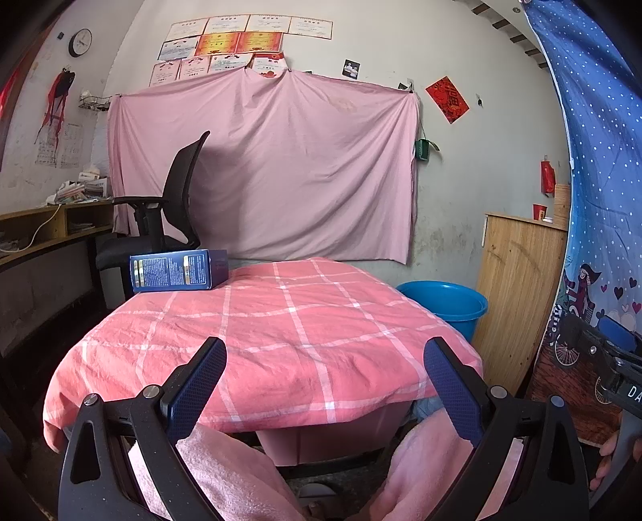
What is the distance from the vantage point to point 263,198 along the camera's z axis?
1.235m

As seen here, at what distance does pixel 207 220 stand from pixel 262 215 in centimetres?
30.1

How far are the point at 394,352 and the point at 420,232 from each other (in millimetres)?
1440

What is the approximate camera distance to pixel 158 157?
1011 millimetres

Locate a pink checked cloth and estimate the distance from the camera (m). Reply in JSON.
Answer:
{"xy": [280, 332], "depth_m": 0.304}

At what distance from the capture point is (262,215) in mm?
1258

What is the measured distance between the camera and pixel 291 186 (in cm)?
125.4

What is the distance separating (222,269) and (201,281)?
3.38 inches

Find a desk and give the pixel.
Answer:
(47, 237)

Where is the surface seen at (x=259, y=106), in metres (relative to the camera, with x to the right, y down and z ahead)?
(-0.341, -0.897, 1.095)

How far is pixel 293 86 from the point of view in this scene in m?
1.094

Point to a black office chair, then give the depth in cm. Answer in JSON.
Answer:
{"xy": [169, 209], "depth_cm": 97.7}

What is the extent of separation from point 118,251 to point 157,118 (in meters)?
0.827

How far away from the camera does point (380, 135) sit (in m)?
1.266

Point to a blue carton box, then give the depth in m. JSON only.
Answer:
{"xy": [176, 269], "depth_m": 0.396}

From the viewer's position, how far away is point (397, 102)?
1221mm

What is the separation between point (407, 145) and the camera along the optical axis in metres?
1.269

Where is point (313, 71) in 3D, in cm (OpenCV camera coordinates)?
(-4.8, -116.9, 110.2)

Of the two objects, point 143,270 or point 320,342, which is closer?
point 320,342

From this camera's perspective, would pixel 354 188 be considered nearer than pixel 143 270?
No

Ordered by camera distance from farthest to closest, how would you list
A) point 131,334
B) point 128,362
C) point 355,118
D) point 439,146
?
point 439,146
point 355,118
point 131,334
point 128,362
